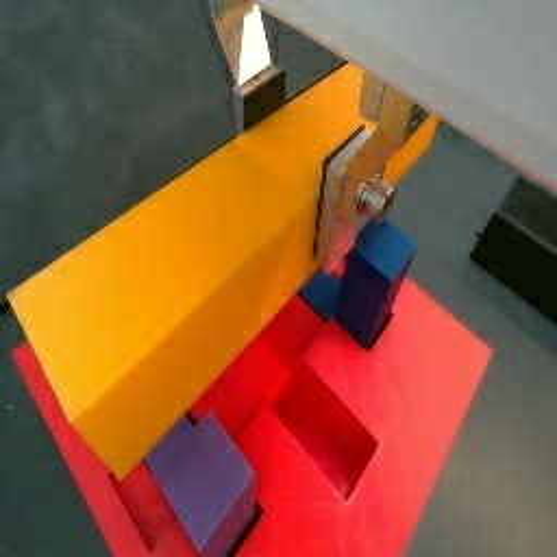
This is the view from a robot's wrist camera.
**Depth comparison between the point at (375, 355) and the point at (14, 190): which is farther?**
The point at (14, 190)

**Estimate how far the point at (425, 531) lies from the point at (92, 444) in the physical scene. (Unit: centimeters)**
23.0 cm

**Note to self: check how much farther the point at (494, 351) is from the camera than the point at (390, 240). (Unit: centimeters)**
9.4 cm

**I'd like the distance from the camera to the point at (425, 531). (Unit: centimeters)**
22.9 cm

